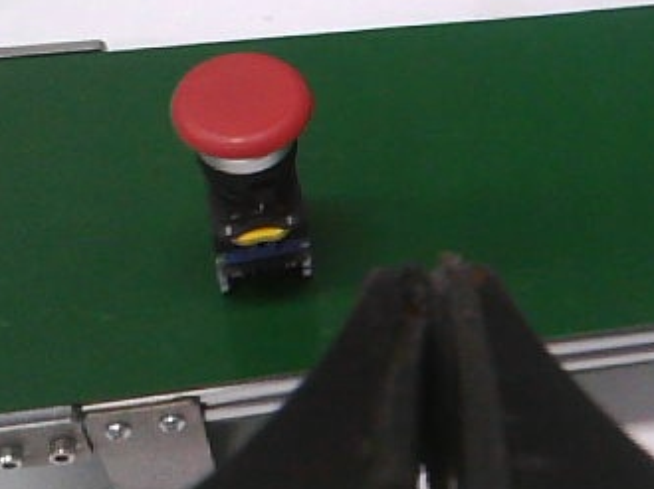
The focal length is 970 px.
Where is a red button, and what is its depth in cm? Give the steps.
Location: (242, 103)
Edge pixels: (171, 105), (312, 105)
Span in pixels = 312 − 171 = 141 px
Physical span ≈ 3.8 cm
Depth = focal length × physical span ÷ span in pixels = 970 × 3.8 ÷ 141 = 26.1 cm
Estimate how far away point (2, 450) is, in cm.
28.1
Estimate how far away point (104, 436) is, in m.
0.290
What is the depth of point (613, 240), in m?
0.330
